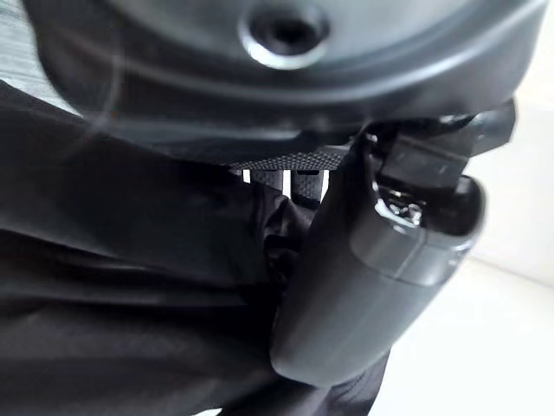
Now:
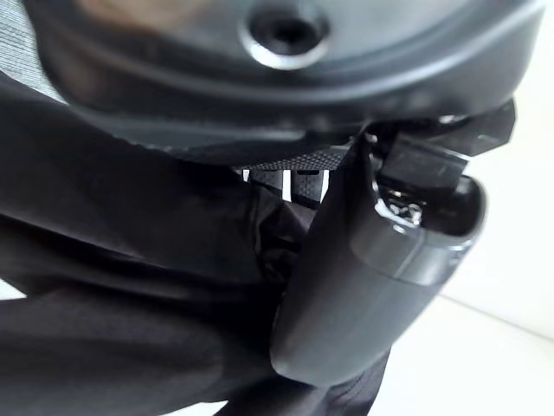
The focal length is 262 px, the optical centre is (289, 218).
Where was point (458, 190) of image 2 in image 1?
on the gripper
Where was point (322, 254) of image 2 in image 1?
on the gripper
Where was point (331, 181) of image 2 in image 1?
on the gripper
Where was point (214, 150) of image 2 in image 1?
on the gripper
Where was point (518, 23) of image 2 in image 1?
on the gripper
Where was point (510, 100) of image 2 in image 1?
on the gripper
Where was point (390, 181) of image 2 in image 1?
on the gripper
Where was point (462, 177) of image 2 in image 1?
on the gripper
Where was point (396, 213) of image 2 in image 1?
on the gripper
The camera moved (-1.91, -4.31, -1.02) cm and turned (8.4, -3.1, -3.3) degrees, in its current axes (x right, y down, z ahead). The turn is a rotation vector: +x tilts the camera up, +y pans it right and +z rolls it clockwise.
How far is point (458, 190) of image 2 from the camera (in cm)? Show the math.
Match in image 1: it moves with the camera, so can't triangulate
Depth by eye ≈ 6.1 cm
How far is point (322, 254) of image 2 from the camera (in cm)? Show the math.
Match in image 1: it moves with the camera, so can't triangulate
Depth by eye ≈ 6.3 cm
